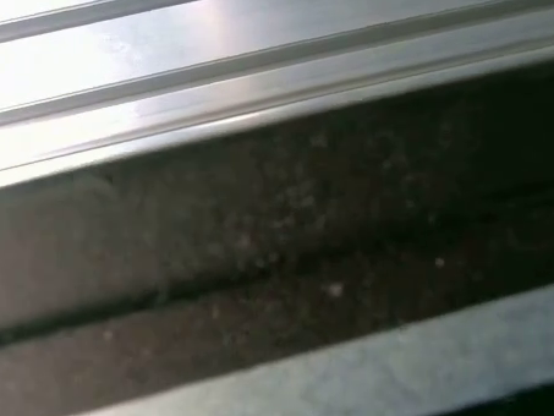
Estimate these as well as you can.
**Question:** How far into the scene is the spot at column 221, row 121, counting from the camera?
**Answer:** 21.3 centimetres

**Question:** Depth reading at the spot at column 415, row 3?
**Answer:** 21.6 centimetres

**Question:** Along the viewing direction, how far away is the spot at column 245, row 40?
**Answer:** 21.6 centimetres

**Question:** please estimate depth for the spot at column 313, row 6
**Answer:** 21.8 centimetres

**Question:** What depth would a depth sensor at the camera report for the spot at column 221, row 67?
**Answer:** 21.5 centimetres

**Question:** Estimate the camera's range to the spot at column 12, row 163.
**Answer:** 21.2 centimetres

